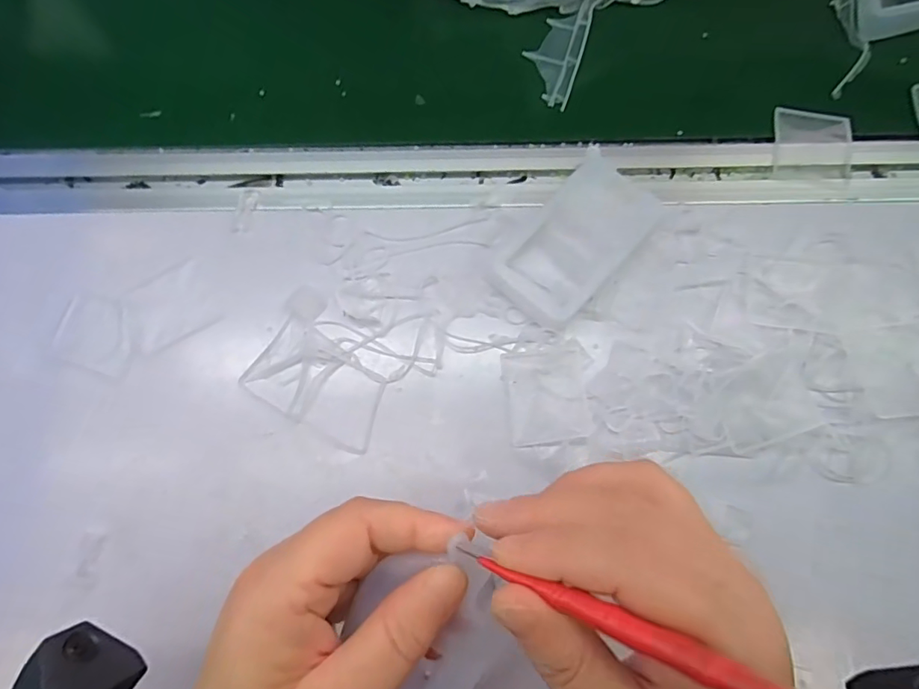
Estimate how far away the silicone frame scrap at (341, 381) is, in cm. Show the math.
Opposite edges: (414, 296), (325, 440)
Actual size ≈ 9.6 cm
Apparent size = sqrt((414 - 325)^2 + (440 - 296)^2) = 169 px
Focal length ≈ 520 px
Depth = focal length * actual size / apparent size = 520 * 9.6 / 169 = 29.5 cm
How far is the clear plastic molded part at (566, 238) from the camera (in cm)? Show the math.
Opposite edges: (627, 180), (515, 305)
Actual size ≈ 9.5 cm
Apparent size = sqrt((627 - 515)^2 + (305 - 180)^2) = 168 px
Depth = focal length * actual size / apparent size = 520 * 9.5 / 168 = 29.4 cm
